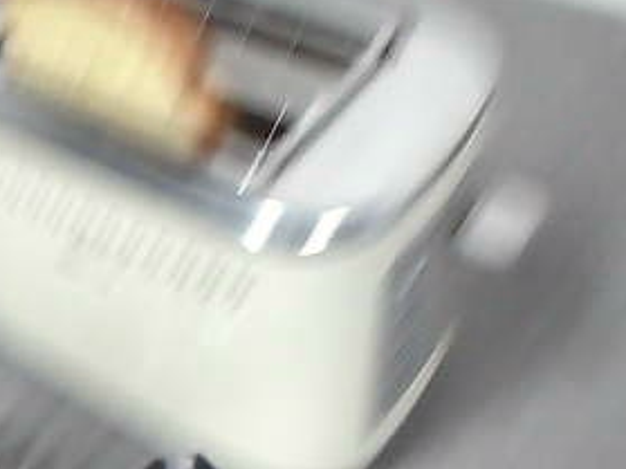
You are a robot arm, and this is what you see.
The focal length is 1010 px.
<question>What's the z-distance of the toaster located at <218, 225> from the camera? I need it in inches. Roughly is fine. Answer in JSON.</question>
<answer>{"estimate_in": 15}</answer>
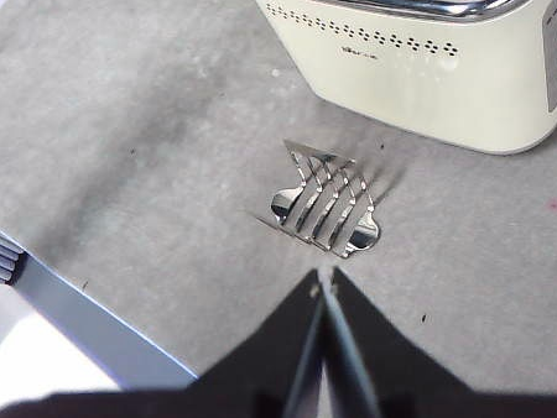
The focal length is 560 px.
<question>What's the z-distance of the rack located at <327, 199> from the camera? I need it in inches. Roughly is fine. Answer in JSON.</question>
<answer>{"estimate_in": 20}</answer>
